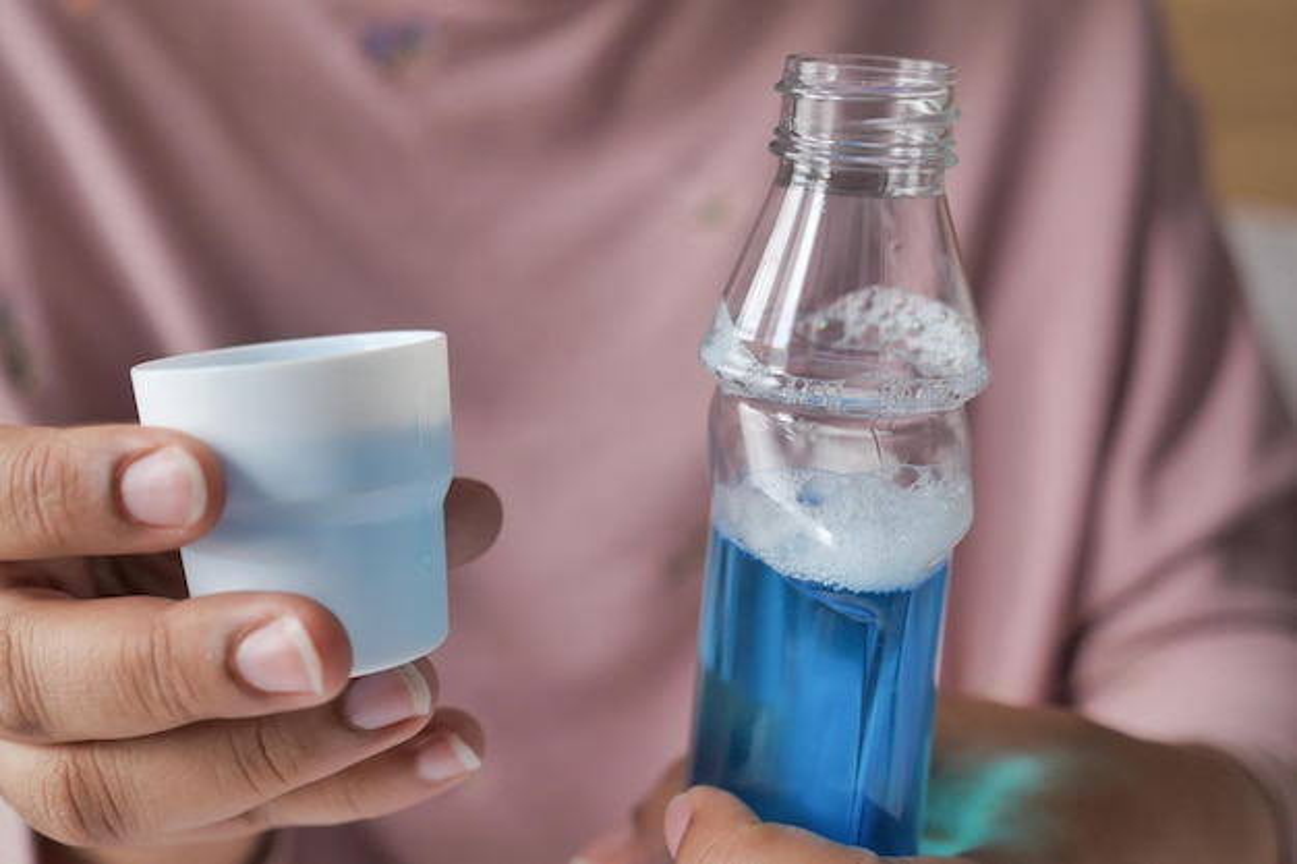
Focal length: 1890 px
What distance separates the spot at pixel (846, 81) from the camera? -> The depth is 27.9 centimeters.
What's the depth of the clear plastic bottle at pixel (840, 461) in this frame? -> The camera is 28.2 centimeters from the clear plastic bottle at pixel (840, 461).
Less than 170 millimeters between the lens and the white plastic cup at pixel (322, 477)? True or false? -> false
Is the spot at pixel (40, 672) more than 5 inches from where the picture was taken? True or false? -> true
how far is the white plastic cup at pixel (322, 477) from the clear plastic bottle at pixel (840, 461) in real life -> Around 7.8 centimeters.
